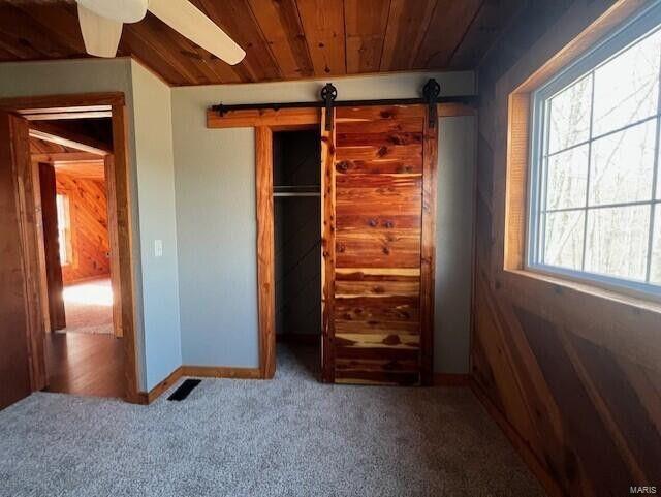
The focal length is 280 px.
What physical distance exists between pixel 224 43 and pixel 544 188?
176cm

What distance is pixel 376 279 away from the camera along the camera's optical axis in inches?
83.0

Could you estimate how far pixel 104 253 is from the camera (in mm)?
7258

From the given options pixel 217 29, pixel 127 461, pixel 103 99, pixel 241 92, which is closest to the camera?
pixel 217 29

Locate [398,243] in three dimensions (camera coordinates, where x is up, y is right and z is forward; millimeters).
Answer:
(38, 501, 2074)

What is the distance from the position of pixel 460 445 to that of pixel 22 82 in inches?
141

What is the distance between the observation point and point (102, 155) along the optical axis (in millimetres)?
3238

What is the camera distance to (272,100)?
85.2 inches

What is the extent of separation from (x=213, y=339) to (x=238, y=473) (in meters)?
1.11

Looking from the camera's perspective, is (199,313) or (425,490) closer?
(425,490)

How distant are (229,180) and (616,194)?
2.22m

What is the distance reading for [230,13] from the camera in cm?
148

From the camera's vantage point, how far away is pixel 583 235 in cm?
124

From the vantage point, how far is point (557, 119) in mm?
1425

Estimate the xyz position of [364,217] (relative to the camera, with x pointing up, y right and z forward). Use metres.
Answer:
(0.23, 0.25, 2.08)

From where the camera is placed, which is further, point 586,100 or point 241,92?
point 241,92

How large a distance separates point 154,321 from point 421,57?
8.60ft

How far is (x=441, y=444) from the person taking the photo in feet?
5.11

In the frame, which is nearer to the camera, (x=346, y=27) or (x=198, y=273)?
(x=346, y=27)

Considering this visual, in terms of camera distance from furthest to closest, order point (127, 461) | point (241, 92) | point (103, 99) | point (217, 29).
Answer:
point (241, 92)
point (103, 99)
point (127, 461)
point (217, 29)

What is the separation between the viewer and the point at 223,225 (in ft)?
7.32

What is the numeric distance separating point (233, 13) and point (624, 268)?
2.11 metres

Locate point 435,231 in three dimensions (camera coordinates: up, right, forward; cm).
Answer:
(12, 78, 207)
